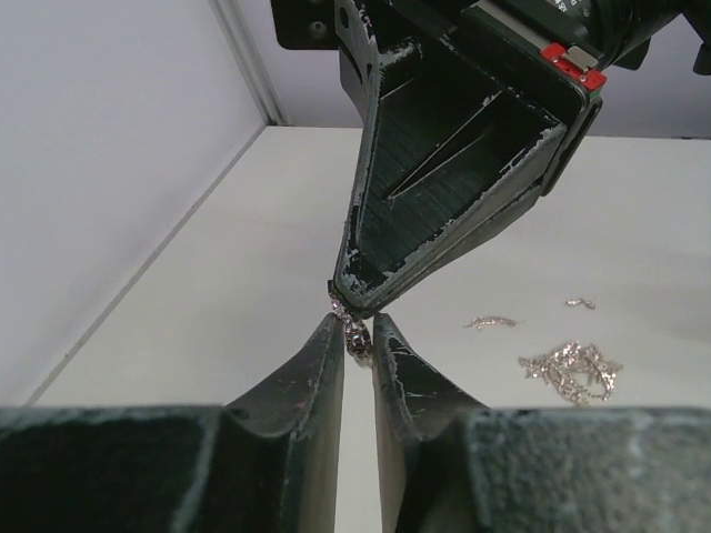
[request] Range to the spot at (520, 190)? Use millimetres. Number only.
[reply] 157
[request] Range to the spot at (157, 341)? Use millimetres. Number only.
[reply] 571
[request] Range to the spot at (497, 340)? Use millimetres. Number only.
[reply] 448
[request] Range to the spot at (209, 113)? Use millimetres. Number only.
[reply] 759
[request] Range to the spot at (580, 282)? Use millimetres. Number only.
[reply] 465
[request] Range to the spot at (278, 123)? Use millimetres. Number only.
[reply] 874
